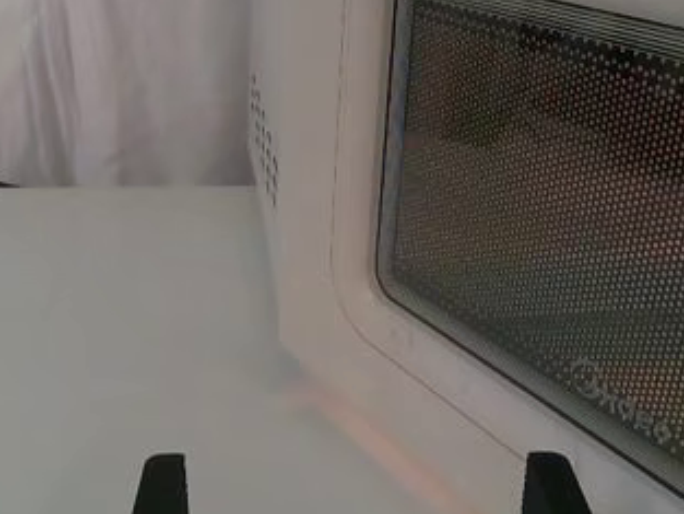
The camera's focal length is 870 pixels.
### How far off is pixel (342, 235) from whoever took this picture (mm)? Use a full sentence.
Pixel (342, 235) sits 351 millimetres from the camera.

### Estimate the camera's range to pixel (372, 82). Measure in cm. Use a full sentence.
Pixel (372, 82) is at a depth of 31.5 centimetres.

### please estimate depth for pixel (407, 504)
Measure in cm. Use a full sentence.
Pixel (407, 504) lies at roughly 33.7 centimetres from the camera.

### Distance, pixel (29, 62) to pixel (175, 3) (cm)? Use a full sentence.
The real-world distance between pixel (29, 62) and pixel (175, 3) is approximately 11.9 centimetres.

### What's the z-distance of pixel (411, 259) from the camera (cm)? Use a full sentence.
Pixel (411, 259) sits 32.2 centimetres from the camera.

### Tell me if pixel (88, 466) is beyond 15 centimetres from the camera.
Yes.

